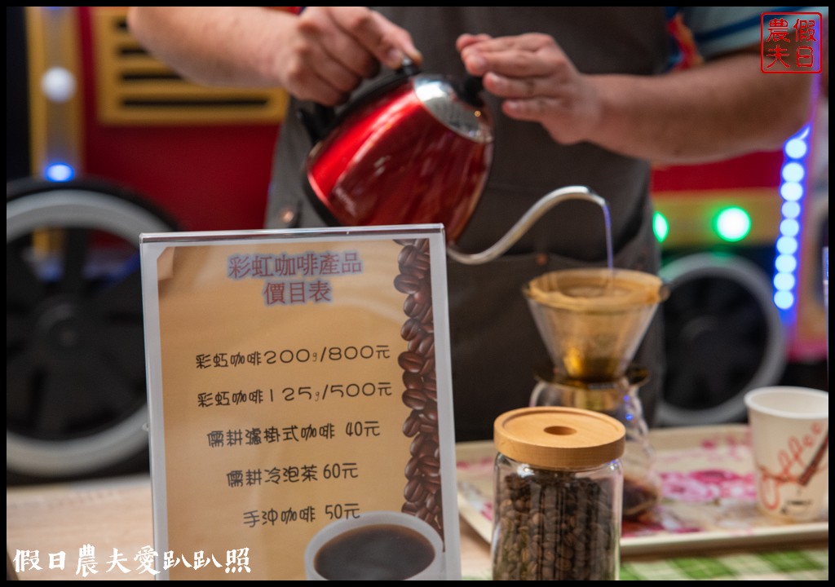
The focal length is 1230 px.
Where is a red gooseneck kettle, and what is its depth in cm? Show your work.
Location: (413, 161)
Opposite edges: (312, 138), (605, 203)
Apparent span = √((605 − 312)² + (203 − 138)²) = 300 px
True span ≈ 25.8 cm
Depth = focal length × true span ÷ apparent span = 1230 × 25.8 ÷ 300 = 105.8 cm
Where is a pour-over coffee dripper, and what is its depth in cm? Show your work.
Location: (601, 358)
Opposite edges: (576, 271), (641, 514)
Apparent span = √((641 − 576)² + (514 − 271)²) = 252 px
True span ≈ 20.7 cm
Depth = focal length × true span ÷ apparent span = 1230 × 20.7 ÷ 252 = 101.0 cm
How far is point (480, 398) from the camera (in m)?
1.35
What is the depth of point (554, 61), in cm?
109.1
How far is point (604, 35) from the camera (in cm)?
132.6
